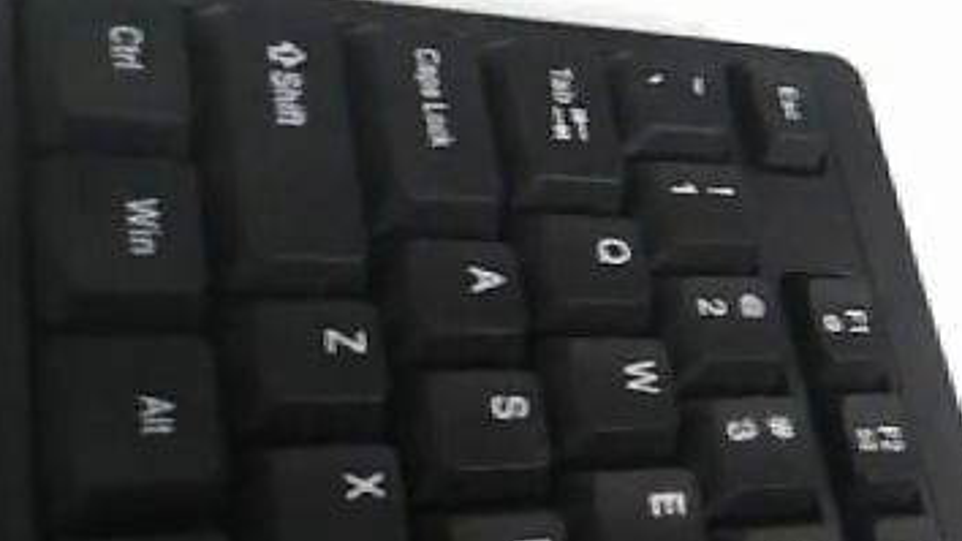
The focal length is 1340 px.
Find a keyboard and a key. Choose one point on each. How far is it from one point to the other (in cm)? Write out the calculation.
Keyboard: pixel (341, 384), depth ≈ 15.7 cm
Key: pixel (129, 403), depth ≈ 14.7 cm
Difference in the image plane ≈ 2.0 cm
Depth difference = 15.7 − 14.7 = 1.0 cm
Total distance = √(difference in the image plane² + depth difference²) = √(2.0² + 1.0²) = 2.2 cm
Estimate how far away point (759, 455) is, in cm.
17.8
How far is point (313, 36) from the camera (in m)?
0.175
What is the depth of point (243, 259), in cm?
15.9
